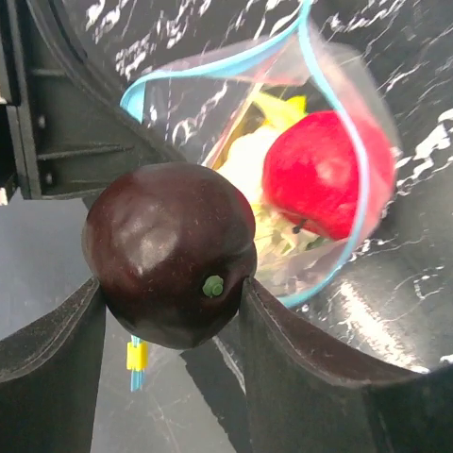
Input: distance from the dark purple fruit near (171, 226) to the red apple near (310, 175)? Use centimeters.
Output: 13.9
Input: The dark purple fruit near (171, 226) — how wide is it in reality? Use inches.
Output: 2.1
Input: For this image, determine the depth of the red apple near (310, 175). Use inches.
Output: 9.1
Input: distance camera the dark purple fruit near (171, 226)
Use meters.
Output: 0.119
